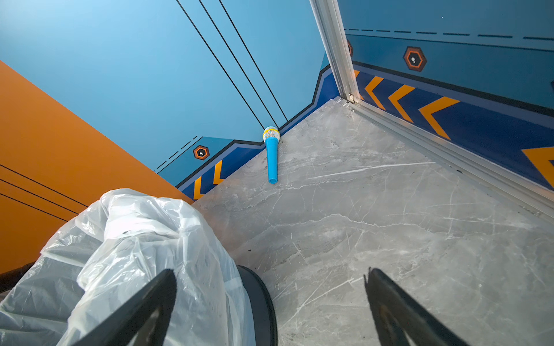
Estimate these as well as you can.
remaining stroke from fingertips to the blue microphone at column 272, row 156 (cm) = 41.9
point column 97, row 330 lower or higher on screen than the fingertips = lower
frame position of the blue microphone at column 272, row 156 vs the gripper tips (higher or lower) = higher
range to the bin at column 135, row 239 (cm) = 15.6
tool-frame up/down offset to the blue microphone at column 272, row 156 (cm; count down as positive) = 12.3
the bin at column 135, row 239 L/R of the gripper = left
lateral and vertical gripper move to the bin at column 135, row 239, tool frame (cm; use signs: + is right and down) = (-10.7, 3.1)
